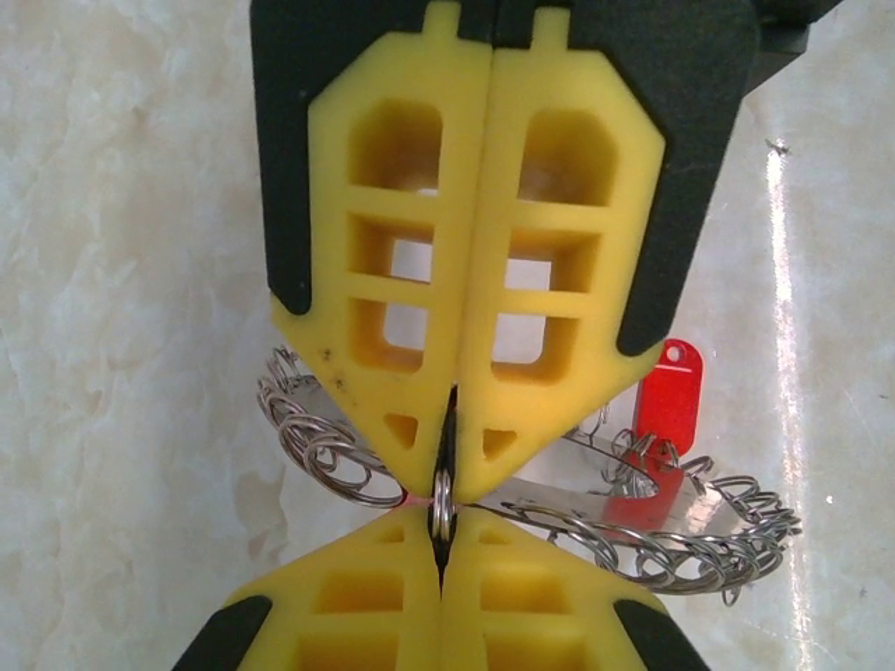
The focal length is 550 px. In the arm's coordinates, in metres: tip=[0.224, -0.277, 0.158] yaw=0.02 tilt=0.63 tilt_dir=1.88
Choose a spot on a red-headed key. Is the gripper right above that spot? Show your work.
Red-headed key: pixel (667, 399)
Going straight down, the gripper lands at: (512, 469)
Offset right in the image ≈ 0.063 m
Offset up in the image ≈ 0.030 m
Image right, in the arm's axes = (cos(yaw), sin(yaw)) = (cos(0.02), sin(0.02)) = (1.000, 0.020)
Image up, in the arm's axes = (-sin(yaw), cos(yaw)) = (-0.020, 1.000)
Move = offset right × image right + offset up × image up = 0.063 × (1.000, 0.020) + 0.030 × (-0.020, 1.000) = (0.062, 0.031) m
Goal = tip + move = (0.224, -0.277) + (0.062, 0.031) = (0.286, -0.246) m
Length of the move = √(0.062² + 0.031²) = 0.069 m
Lined up (within 0.02 m)? 0.069 ≥ 0.02, so no
